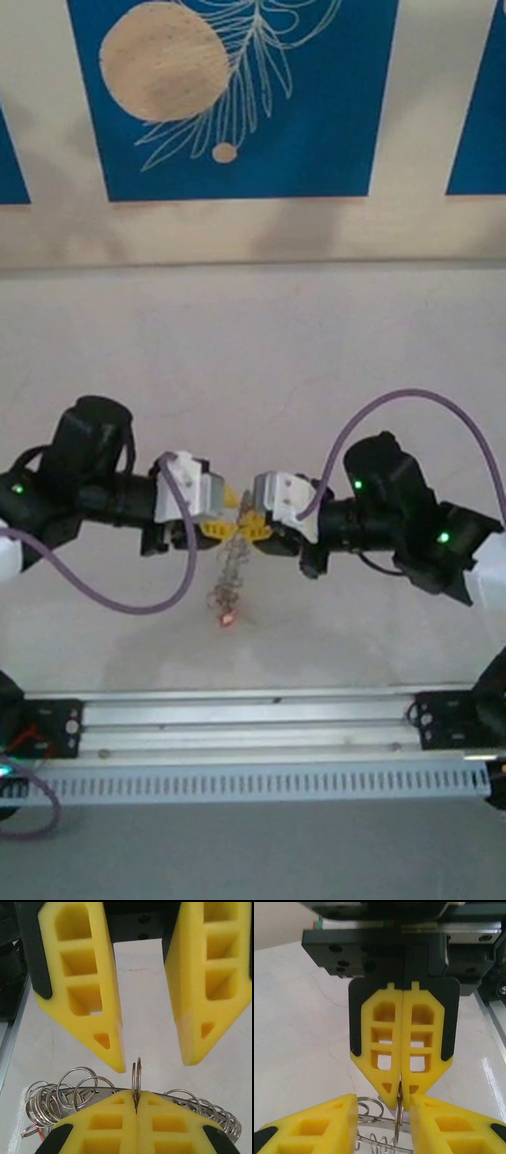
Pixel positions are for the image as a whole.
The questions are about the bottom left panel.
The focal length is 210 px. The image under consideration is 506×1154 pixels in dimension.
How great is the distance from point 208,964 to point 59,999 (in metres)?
0.05

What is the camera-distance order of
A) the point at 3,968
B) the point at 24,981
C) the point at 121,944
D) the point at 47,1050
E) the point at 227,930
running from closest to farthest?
the point at 227,930, the point at 47,1050, the point at 3,968, the point at 24,981, the point at 121,944

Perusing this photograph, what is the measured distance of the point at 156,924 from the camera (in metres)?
0.11

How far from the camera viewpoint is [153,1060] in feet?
1.02

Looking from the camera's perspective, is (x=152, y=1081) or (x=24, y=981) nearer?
(x=152, y=1081)

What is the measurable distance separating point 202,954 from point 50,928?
48 millimetres

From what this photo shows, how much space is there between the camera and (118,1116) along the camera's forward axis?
71 millimetres

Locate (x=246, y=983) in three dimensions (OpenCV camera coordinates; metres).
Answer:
(0.040, -0.015, 0.066)

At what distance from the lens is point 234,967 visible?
0.07 m

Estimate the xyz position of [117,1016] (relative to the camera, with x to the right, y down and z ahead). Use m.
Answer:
(-0.003, -0.004, 0.072)

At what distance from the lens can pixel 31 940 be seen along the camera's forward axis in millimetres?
65

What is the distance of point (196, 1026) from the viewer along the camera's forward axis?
69 mm

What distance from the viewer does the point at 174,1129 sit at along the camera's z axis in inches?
2.81

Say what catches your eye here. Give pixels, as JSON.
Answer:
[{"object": "keyring", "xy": [136, 1075]}]

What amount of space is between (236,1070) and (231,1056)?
25 mm

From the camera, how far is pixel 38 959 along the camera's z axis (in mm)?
65

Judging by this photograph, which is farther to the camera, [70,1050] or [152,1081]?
[70,1050]

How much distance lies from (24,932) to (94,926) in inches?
0.87
